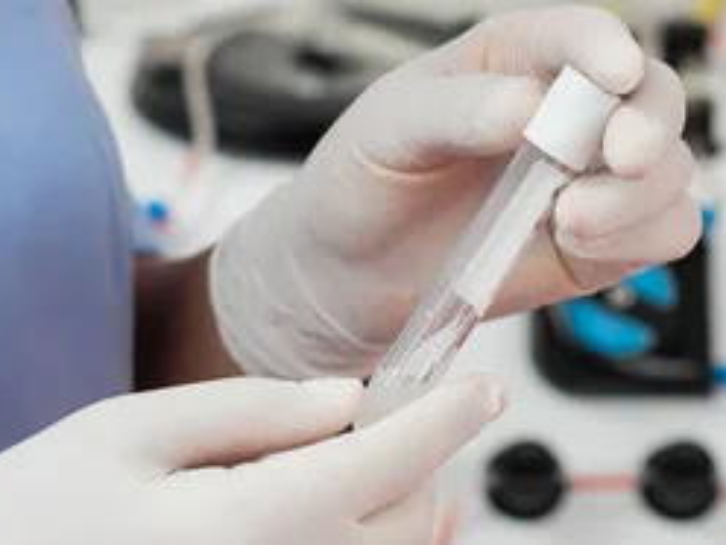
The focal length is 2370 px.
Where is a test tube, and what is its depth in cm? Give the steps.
Position in the image: (493, 241)
Endpoints: (364, 426), (595, 86)
Apparent size = sqrt((595 - 364)**2 + (426 - 86)**2) = 411 px
Real size ~ 12.1 cm
Depth = focal length * real size / apparent size = 2370 * 12.1 / 411 = 69.8 cm
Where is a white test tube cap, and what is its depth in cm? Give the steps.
Position in the image: (572, 118)
Endpoints: (554, 159), (586, 77)
Apparent size = sqrt((586 - 554)**2 + (159 - 77)**2) = 88 px
Real size ~ 2.4 cm
Depth = focal length * real size / apparent size = 2370 * 2.4 / 88 = 64.6 cm
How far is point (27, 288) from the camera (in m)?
0.731
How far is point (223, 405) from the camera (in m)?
0.661
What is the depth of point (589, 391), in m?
0.989
